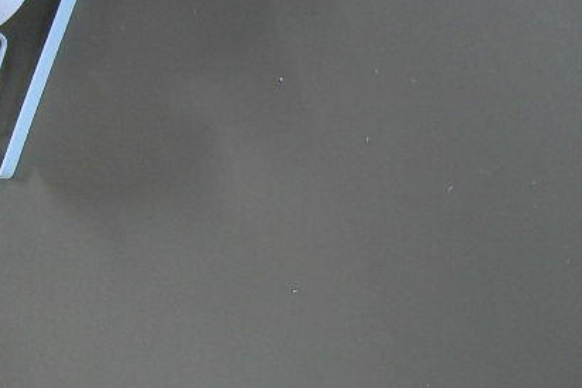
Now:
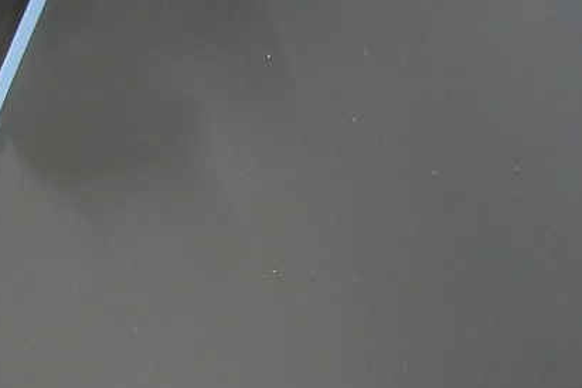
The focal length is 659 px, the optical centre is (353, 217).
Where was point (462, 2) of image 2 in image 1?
[473, 17]
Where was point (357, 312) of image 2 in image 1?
[377, 330]
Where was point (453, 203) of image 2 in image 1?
[470, 218]
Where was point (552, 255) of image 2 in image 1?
[573, 268]
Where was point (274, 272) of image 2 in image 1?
[293, 292]
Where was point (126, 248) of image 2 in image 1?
[149, 272]
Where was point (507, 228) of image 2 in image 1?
[526, 242]
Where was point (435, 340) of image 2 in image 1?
[456, 356]
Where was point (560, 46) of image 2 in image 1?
[573, 56]
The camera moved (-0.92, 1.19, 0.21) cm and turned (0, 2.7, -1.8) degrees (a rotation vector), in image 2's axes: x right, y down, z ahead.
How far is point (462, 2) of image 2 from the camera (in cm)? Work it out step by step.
Match in image 1: (473, 17)
Lens distortion: small
With the camera's turn undone = (473, 17) rotated by (0, -2.7, 1.8) degrees = (447, 22)
Shift in y = 22 - 2 = 20 px
Pixels from centre = 22 - 217 = -195 px
Depth = (focal length * move down - pixels from centre * move ahead) / shift = (659 * 1.19 - (-195) * 0.21) / 20 = (784.21 - (-40.95)) / 20 = 825.16 / 20 = 41.3 cm
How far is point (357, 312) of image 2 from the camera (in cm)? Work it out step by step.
Match in image 1: (377, 330)
Lens distortion: small
With the camera's turn undone = (377, 330) rotated by (0, -2.7, 1.8) degrees = (342, 330)
Shift in y = 330 - 312 = 18 px
Pixels from centre = 330 - 217 = 113 px
Depth = (focal length * move down - pixels from centre * move ahead) / shift = (659 * 1.19 - 113 * 0.21) / 18 = (784.21 - 23.73) / 18 = 760.48 / 18 = 42.2 cm
